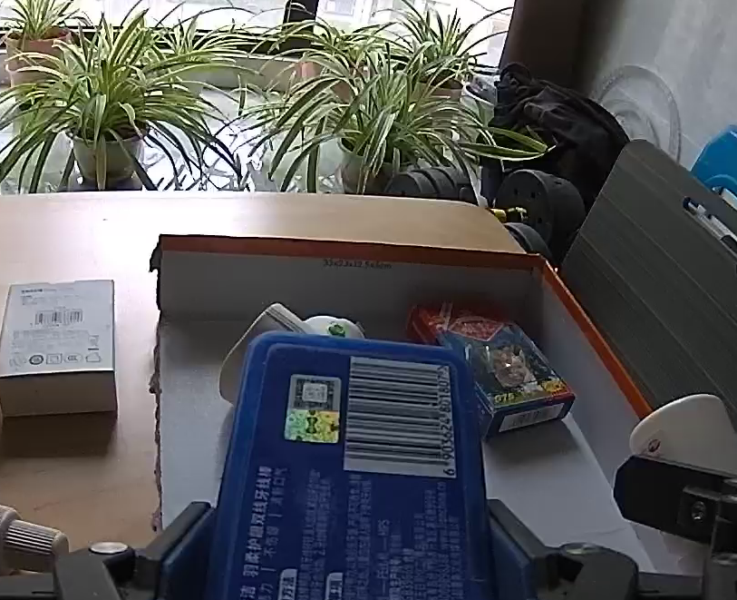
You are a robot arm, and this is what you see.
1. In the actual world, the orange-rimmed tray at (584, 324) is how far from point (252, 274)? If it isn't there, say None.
Approximately 183 millimeters.
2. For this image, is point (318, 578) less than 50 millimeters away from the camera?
Nope.
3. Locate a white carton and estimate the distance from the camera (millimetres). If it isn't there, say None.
(59, 345), 291 millimeters
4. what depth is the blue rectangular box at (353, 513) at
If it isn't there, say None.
The blue rectangular box at (353, 513) sits about 128 millimeters away.
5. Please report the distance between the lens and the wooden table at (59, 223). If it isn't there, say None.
420 millimeters, roughly.
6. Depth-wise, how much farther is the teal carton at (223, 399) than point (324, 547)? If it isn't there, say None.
None
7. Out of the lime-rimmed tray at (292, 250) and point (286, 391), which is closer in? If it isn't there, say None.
None
